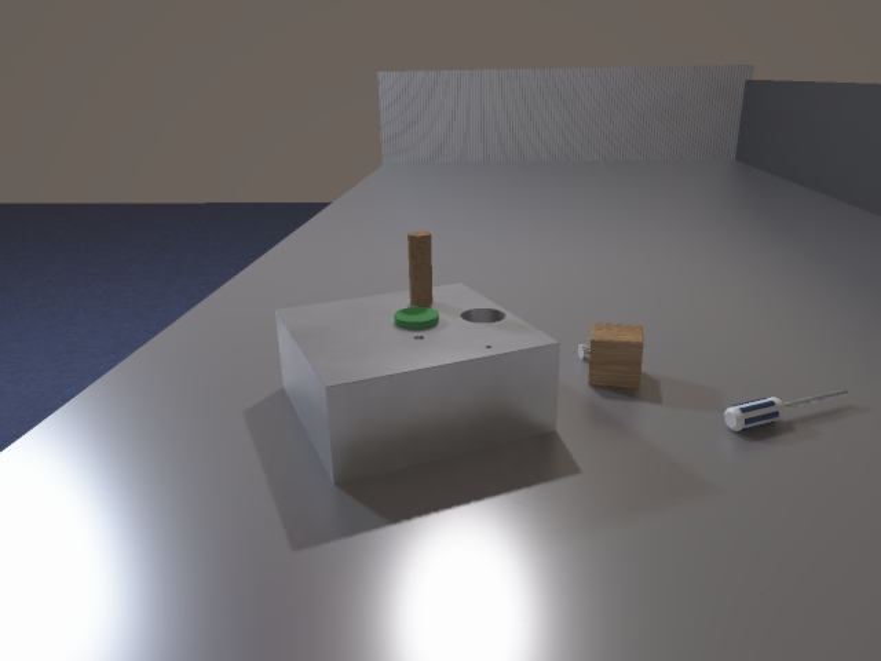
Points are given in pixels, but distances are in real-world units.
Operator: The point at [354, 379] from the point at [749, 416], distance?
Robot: 29.7 cm
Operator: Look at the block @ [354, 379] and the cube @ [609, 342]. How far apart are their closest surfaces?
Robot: 6.9 cm
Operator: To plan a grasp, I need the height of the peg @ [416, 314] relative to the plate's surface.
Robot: 0.6 cm
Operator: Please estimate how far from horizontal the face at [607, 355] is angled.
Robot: 90°
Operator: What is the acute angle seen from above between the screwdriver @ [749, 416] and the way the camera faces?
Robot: 69°
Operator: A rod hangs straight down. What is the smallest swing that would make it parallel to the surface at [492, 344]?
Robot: 90°
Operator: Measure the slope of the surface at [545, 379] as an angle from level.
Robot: 90°
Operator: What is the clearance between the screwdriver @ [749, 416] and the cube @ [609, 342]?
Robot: 8.0 cm
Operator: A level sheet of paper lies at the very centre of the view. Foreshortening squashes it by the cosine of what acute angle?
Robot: 69°
